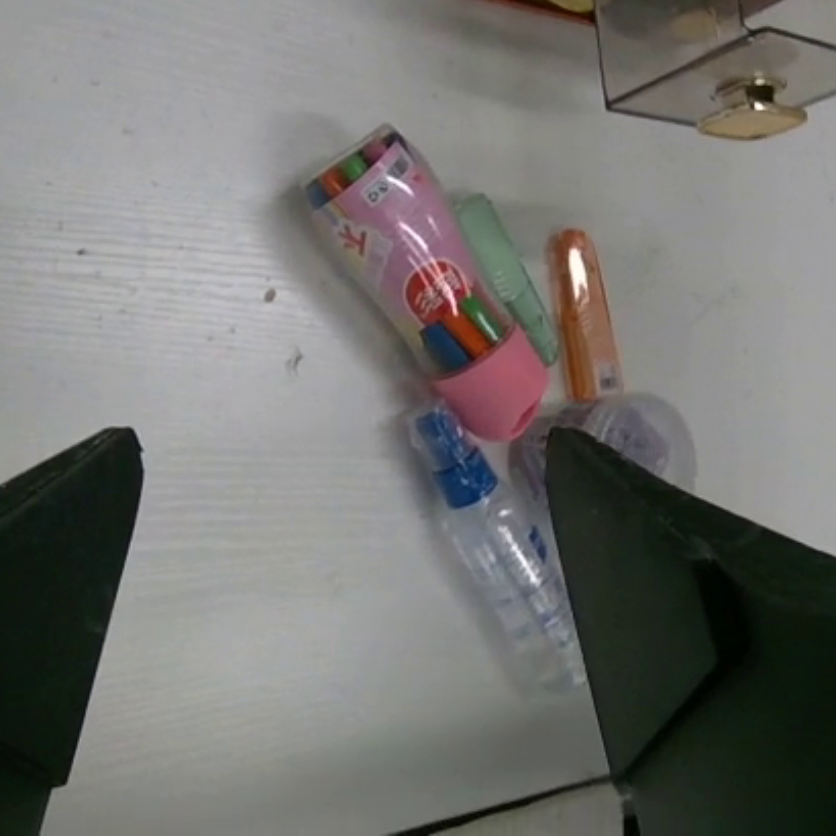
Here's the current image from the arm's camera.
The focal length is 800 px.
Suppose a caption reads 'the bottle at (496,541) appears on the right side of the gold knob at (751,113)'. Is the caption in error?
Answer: yes
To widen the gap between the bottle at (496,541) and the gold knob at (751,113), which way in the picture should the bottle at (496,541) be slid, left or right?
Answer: left
